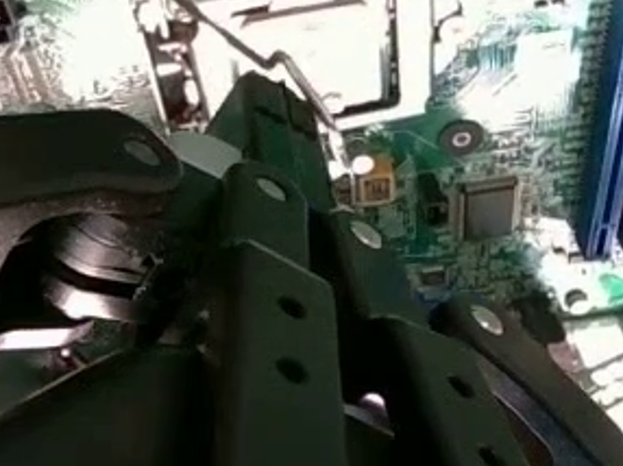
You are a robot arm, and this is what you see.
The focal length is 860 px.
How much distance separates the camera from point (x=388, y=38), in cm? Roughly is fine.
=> 20 centimetres.
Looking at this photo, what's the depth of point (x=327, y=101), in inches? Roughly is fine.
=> 8 inches.
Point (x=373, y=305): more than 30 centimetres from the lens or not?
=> Nope.
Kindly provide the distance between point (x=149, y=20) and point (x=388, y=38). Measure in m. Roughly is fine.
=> 0.06 metres.
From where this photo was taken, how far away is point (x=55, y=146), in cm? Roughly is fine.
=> 10 centimetres.
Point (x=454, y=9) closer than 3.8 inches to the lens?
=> Nope.
